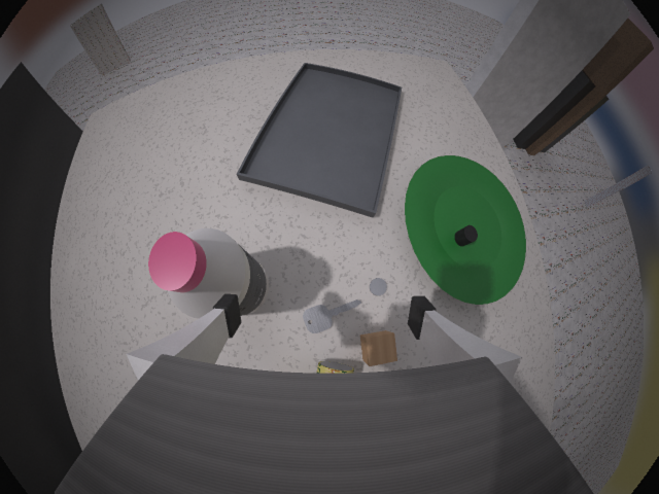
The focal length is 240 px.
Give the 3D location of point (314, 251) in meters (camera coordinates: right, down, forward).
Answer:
(-0.015, 0.005, 0.242)

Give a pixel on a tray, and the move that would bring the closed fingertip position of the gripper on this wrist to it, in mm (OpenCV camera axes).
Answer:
[326,139], offset (0, -165, 147)

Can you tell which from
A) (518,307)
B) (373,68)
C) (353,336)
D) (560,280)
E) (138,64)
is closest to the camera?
(353,336)

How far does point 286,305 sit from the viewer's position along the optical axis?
0.227m

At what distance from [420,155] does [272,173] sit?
187 mm

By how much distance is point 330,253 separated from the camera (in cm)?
24.3

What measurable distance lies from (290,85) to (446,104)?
0.817 ft

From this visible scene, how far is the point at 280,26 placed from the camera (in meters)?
1.537

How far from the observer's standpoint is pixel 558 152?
147.7 cm

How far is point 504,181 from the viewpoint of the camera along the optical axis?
0.291 m

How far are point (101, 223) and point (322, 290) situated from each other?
31.5cm

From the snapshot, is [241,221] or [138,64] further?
[138,64]

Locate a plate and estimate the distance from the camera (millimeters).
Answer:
(453, 207), 265 millimeters

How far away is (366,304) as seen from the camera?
0.765 ft

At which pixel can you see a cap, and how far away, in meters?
(465, 236), 0.233 meters

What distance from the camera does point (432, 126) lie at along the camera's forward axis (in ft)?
0.988

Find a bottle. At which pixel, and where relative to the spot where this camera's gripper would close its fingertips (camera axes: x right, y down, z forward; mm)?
(207, 272), offset (-63, -22, -8)

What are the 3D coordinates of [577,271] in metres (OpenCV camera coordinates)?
(1.923, 0.188, 1.173)

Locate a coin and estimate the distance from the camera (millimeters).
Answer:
(378, 286), 236 millimeters

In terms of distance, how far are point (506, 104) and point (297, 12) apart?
87.43 inches

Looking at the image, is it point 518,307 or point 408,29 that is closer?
point 518,307

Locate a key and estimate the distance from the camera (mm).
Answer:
(324, 316), 224 mm

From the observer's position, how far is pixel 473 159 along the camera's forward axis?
0.294 meters
